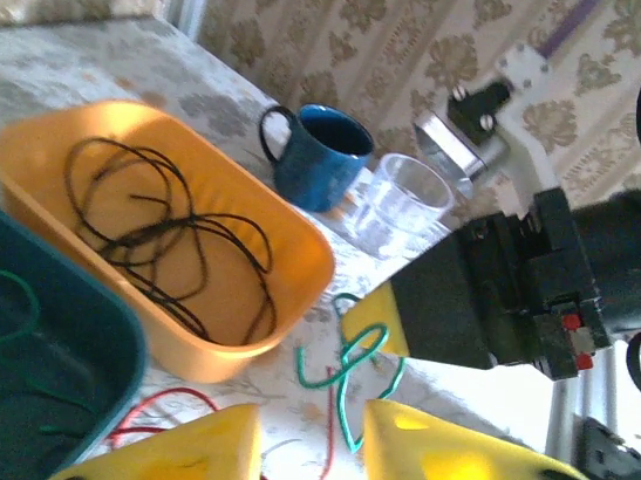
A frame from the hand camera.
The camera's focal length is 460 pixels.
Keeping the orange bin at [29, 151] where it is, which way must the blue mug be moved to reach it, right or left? left
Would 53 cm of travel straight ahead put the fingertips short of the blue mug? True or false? false
